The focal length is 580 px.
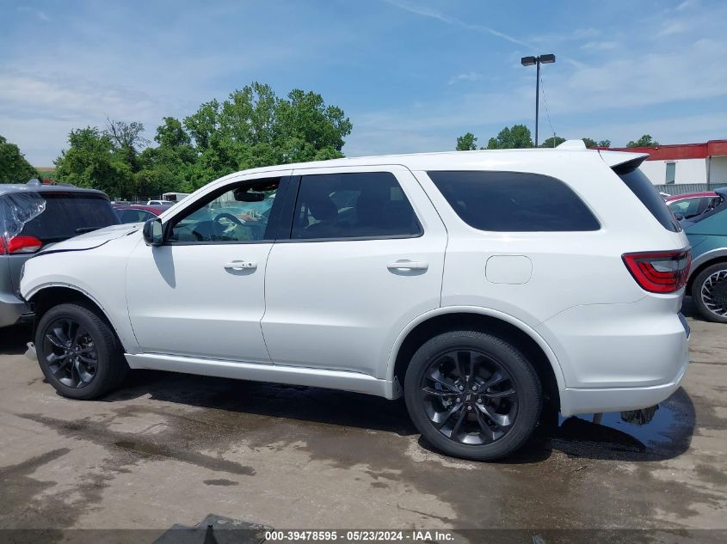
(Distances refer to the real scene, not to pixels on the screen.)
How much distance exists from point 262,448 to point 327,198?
69.2 inches

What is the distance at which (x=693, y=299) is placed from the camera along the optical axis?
739 centimetres

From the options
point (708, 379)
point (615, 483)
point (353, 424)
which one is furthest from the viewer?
point (708, 379)

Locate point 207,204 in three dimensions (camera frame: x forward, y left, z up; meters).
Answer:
(4.39, 1.17, 0.51)

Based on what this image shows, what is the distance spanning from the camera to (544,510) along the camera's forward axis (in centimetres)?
310

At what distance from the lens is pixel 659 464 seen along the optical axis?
3623mm

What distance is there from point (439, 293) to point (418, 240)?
0.37m

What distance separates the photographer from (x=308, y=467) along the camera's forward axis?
3639 millimetres

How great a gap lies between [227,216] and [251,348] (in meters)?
1.01

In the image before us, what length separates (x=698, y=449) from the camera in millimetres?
3811

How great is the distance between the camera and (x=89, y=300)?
482 centimetres

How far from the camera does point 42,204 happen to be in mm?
6266

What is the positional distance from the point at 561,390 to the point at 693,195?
922cm

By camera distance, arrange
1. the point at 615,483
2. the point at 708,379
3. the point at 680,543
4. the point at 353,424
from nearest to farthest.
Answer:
the point at 680,543, the point at 615,483, the point at 353,424, the point at 708,379

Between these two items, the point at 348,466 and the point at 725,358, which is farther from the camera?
the point at 725,358

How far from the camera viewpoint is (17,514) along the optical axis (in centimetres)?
312

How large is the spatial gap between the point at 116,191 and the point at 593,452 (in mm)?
64852

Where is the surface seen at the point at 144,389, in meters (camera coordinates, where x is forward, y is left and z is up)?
(5.25, 1.96, -1.06)

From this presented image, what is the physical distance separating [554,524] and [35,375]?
16.2 feet

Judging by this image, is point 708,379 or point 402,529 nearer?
point 402,529

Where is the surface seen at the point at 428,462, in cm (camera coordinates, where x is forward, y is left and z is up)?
(369, -41, -121)

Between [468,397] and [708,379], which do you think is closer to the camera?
[468,397]

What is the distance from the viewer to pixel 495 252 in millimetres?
3428
